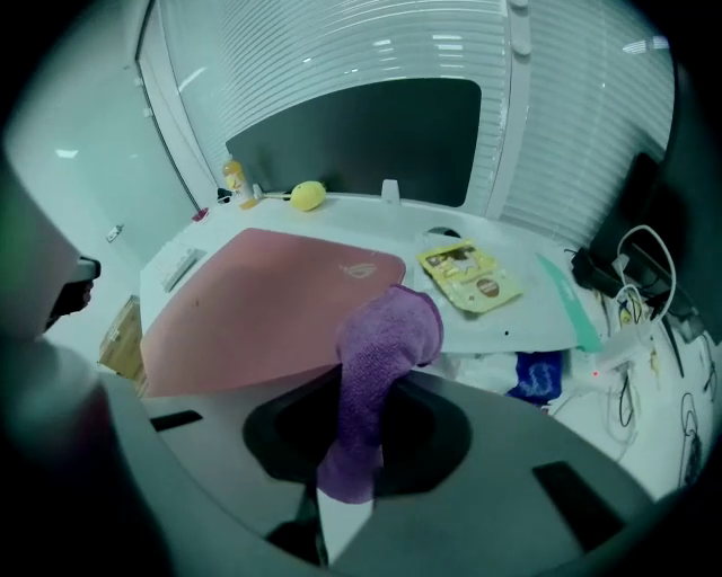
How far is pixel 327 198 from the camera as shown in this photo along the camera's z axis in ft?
1.43

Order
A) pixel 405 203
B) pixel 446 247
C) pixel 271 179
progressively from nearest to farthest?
pixel 446 247 → pixel 405 203 → pixel 271 179

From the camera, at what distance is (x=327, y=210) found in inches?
15.32

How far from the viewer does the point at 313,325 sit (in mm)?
196

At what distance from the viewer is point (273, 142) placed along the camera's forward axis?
362 mm

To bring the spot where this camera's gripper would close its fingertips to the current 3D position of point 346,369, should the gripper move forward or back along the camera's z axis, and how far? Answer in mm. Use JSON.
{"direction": "back", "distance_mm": 20}

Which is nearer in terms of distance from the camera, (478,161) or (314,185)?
(478,161)

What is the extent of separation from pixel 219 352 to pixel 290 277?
148 millimetres

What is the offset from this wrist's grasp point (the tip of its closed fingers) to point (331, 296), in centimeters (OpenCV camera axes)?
(-3.3, -3.9, 11.3)

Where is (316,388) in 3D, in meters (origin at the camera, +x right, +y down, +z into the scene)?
(-0.021, 0.048, 0.072)

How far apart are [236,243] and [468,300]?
1.548 feet

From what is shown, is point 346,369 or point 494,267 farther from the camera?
point 494,267

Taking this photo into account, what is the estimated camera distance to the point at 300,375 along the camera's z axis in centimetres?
8.1

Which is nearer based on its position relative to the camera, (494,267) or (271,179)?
(494,267)

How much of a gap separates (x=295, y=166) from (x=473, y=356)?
1.837 feet

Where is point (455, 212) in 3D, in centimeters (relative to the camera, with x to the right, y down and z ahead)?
(19.7, -15.6, 31.7)

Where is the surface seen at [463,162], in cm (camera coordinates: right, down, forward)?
(18.0, -22.0, 23.8)

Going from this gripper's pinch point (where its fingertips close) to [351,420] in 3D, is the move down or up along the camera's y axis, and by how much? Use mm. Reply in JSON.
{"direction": "down", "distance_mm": 23}

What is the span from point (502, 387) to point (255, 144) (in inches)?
29.13

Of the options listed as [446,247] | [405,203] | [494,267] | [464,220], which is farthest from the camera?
[405,203]

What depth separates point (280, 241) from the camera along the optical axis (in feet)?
1.07

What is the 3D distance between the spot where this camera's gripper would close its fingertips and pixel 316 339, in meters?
0.09

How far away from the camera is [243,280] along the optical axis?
0.876 ft

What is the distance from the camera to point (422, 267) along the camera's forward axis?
181 mm

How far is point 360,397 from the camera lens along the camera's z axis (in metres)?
0.08

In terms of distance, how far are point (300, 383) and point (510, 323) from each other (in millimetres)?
163

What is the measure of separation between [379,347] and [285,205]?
0.52 meters
